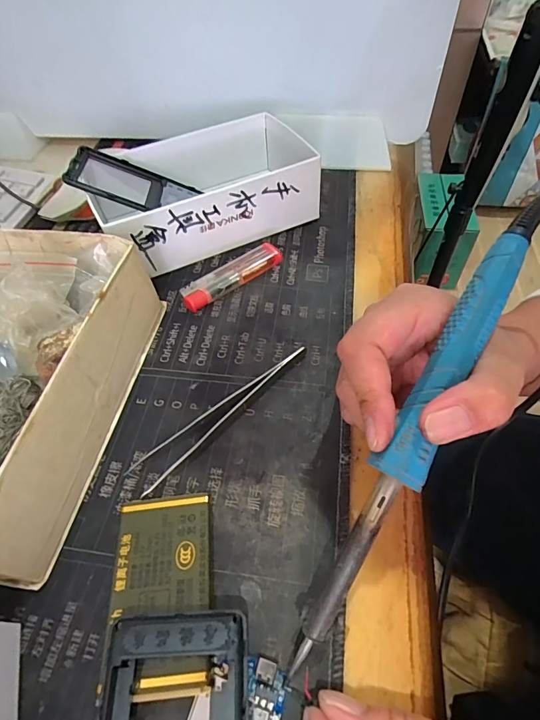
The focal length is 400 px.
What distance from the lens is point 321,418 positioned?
0.239 meters

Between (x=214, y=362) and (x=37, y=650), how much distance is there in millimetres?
168

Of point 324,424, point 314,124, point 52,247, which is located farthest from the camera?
point 314,124

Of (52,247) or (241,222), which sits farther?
(241,222)

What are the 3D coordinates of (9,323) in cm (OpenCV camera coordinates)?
(-14.6, -2.1, 22.2)

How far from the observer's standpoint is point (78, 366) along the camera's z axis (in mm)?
207

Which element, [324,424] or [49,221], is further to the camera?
[49,221]

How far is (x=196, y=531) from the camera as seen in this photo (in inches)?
7.56

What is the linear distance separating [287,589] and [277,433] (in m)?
0.079

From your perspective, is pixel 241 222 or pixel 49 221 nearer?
pixel 241 222

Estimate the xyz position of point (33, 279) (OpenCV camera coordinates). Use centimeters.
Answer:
(-13.5, -4.6, 22.7)

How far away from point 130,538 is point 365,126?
0.417 m

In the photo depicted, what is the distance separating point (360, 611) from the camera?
0.590 ft

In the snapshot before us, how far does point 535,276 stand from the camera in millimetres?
1382

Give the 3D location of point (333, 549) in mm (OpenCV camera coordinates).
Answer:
(31, 92, 193)

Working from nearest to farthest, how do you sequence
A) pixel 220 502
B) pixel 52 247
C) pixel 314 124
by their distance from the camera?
pixel 220 502
pixel 52 247
pixel 314 124

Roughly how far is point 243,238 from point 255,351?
11.1 centimetres

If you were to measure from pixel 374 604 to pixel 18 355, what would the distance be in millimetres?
230

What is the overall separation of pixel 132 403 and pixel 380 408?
6.12 inches

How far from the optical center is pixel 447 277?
4.287 feet

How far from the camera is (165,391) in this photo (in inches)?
9.92

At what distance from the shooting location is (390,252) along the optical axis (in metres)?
0.332

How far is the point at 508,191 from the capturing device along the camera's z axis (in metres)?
1.504
